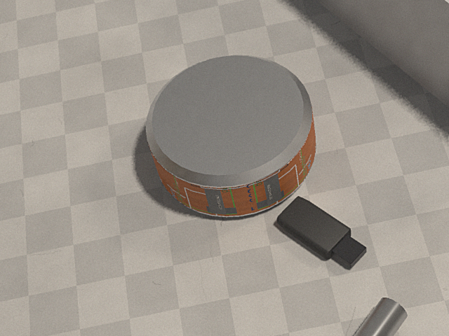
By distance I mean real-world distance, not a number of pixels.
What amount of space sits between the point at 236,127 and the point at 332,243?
74mm

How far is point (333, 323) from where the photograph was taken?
0.47 meters

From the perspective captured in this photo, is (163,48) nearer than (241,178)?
No

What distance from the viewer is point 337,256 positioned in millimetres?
487

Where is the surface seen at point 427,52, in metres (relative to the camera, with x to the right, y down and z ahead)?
(0.104, -0.060, 0.520)

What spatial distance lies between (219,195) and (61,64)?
0.16m

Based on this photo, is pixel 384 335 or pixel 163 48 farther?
pixel 163 48

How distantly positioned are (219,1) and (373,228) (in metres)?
0.18

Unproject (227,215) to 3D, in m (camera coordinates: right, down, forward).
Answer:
(0.002, 0.024, 0.508)

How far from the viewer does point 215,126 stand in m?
0.51

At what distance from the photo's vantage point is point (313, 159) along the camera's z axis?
520mm

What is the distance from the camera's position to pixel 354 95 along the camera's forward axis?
1.802 feet

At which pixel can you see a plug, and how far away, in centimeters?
[320,232], 49.2 centimeters

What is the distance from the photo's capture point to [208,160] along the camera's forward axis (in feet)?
1.62

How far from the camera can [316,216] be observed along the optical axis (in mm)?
498

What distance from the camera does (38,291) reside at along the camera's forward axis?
50.5cm

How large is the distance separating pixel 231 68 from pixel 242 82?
12 millimetres

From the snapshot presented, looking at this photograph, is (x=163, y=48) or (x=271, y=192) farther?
(x=163, y=48)
